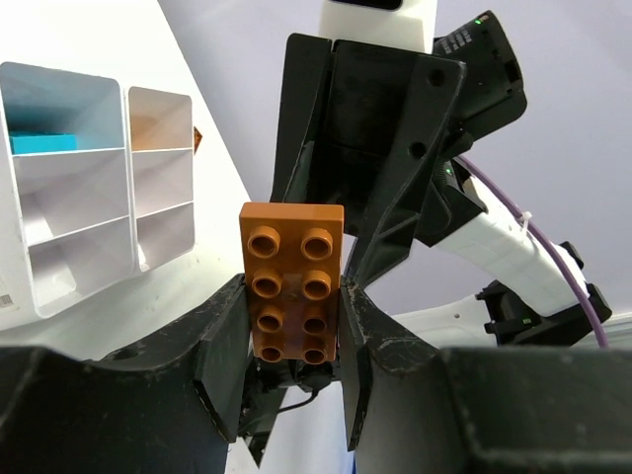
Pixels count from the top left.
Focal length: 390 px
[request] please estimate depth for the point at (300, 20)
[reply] 65.9 cm
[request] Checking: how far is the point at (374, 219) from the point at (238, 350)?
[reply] 8.5 cm
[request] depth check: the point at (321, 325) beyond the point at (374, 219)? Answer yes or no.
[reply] no
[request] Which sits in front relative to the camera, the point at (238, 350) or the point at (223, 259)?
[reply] the point at (238, 350)
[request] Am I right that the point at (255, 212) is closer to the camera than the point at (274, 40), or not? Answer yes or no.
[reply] yes
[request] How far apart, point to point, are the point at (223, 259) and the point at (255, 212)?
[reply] 50.0 cm
